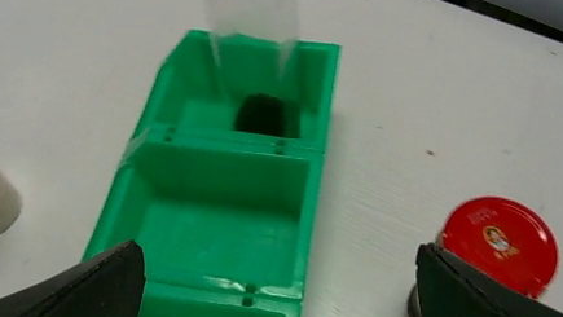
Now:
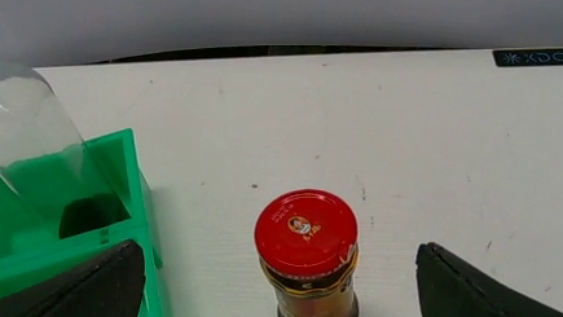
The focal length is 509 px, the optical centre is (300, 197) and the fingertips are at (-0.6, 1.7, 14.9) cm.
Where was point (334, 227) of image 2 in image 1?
[533, 260]
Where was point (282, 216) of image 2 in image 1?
[481, 220]
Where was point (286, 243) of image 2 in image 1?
[474, 249]
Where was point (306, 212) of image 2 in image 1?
[507, 229]
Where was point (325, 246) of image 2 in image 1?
[516, 274]
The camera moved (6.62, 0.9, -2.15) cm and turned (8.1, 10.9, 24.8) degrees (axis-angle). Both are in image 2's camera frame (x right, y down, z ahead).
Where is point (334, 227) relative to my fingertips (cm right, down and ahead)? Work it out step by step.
In image 1: (533, 260)
Lens distortion: small
Without the rotation = (533, 260) rotated by (-8.1, -10.9, -24.8) degrees = (448, 247)
Parallax in x = 448 − 334 = 114 px
Pixels from centre = 448 − 300 = 148 px
Depth = (focal length × move right − pixels from centre × move ahead) ÷ parallax = (509 × 6.62 − 148 × (-2.15)) ÷ 114 = (3369.58 − (-318.2)) ÷ 114 = 3687.78 ÷ 114 = 32.3 cm
Right of the camera = (x − centre x) × depth ÷ focal length = (334 − 300) × 32.3 ÷ 509 = 2.2 cm
Down from the camera = (y − centre y) × depth ÷ focal length = (227 − 197) × 32.3 ÷ 509 = 1.9 cm
From the fingertips = (right, down, depth) − fingertips = (2.2, 1.9, 32.3) − (-0.6, 1.7, 14.9) = (2.8, 0.2, 17.4) cm
Between the fingers? no
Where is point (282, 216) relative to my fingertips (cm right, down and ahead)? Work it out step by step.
In image 1: (481, 220)
Lens distortion: small
Without the rotation = (481, 220) rotated by (-8.1, -10.9, -24.8) degrees = (389, 233)
Parallax in x = 389 − 282 = 107 px
Pixels from centre = 389 − 300 = 89 px
Depth = (focal length × move right − pixels from centre × move ahead) ÷ parallax = (509 × 6.62 − 89 × (-2.15)) ÷ 107 = (3369.58 − (-191.35)) ÷ 107 = 3560.93 ÷ 107 = 33.3 cm
Right of the camera = (x − centre x) × depth ÷ focal length = (282 − 300) × 33.3 ÷ 509 = -1.2 cm
Down from the camera = (y − centre y) × depth ÷ focal length = (216 − 197) × 33.3 ÷ 509 = 1.2 cm
From the fingertips = (right, down, depth) − fingertips = (-1.2, 1.2, 33.3) − (-0.6, 1.7, 14.9) = (-0.6, -0.5, 18.4) cm
Between the fingers? no
